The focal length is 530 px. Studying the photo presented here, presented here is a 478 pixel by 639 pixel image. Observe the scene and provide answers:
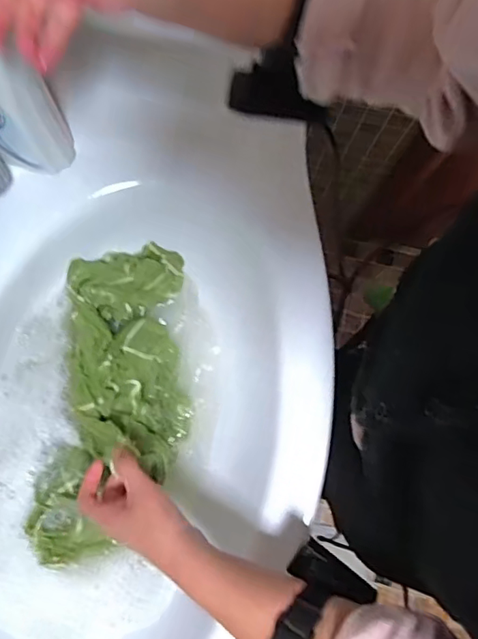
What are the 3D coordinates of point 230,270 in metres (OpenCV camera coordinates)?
(-0.012, -0.059, 0.625)

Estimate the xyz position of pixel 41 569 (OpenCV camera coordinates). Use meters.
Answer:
(-0.222, 0.280, 0.585)

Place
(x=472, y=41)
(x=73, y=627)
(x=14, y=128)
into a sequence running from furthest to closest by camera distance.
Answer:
(x=73, y=627) → (x=14, y=128) → (x=472, y=41)

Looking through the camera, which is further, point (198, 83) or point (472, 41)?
point (198, 83)

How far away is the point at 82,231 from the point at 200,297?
159 mm

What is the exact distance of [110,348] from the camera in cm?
62.5

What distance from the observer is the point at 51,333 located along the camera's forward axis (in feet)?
2.078

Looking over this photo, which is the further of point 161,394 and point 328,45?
point 161,394

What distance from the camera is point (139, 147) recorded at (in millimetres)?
583

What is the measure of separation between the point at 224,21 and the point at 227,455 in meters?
0.433

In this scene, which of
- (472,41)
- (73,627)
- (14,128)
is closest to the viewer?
(472,41)

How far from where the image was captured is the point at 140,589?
0.577 metres

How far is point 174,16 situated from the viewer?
32.0 cm

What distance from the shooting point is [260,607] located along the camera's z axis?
394 millimetres

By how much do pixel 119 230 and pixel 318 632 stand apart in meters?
0.455

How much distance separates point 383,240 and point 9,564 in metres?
1.271

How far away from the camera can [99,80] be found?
562mm

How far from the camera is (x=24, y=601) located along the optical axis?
577 millimetres

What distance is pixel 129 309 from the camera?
0.632 m

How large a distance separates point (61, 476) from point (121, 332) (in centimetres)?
17.8

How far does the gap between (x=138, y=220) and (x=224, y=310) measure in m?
0.148

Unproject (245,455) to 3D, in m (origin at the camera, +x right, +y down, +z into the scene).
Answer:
(0.006, 0.150, 0.594)
